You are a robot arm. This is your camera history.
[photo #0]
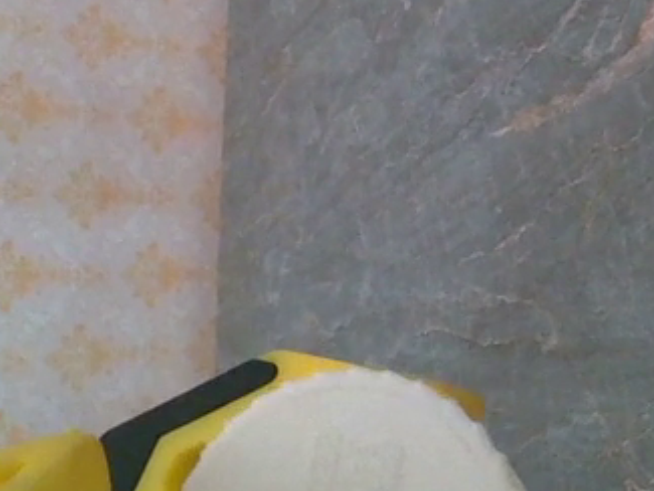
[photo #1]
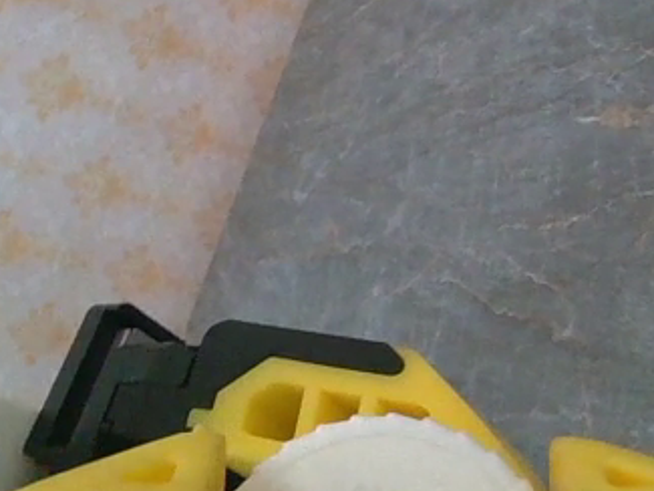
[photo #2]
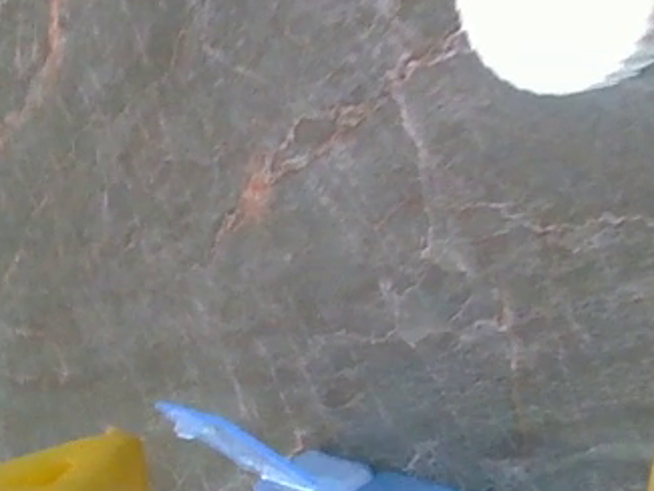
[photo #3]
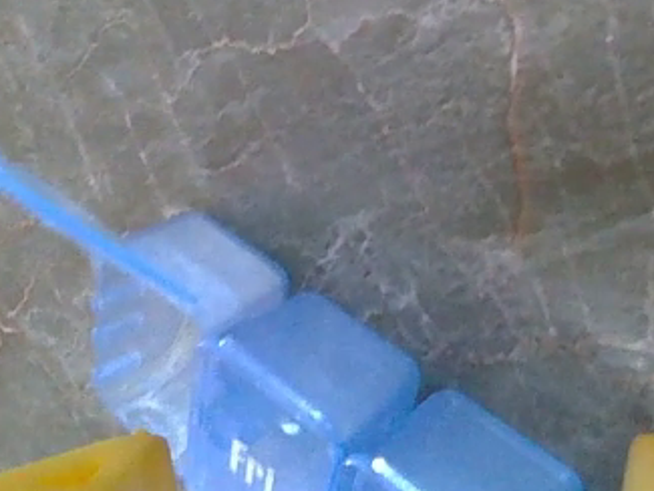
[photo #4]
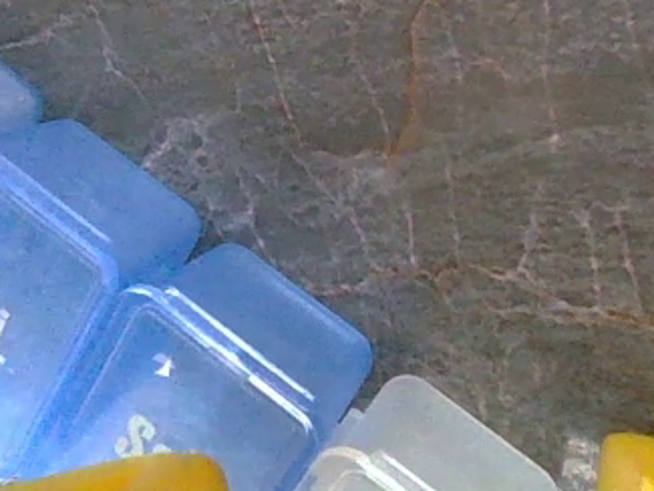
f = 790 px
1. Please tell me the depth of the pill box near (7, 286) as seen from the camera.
9.4 centimeters.
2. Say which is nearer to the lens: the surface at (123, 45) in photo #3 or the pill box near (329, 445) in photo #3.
The pill box near (329, 445) in photo #3.
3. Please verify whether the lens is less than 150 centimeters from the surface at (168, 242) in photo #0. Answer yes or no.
Yes.
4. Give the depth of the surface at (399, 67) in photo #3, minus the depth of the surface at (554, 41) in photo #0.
-23.3 centimeters.
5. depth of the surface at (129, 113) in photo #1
71.3 centimeters.
